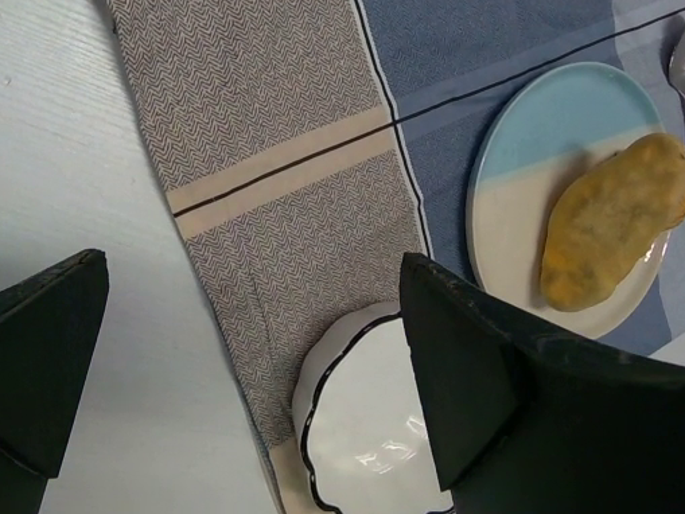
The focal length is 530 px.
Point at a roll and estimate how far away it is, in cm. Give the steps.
Pixel: (614, 221)
Edge pixels: (540, 291), (683, 145)
Size in the image = √((683 - 540)² + (291 - 145)²) = 204 px
Physical size ≈ 12.9 cm
Depth = focal length × physical size / size in the image = 530 × 12.9 / 204 = 33.5 cm
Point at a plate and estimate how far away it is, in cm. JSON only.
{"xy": [522, 159], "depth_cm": 37.0}
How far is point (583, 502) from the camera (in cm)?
6.8
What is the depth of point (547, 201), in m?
0.382
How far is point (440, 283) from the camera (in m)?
0.117
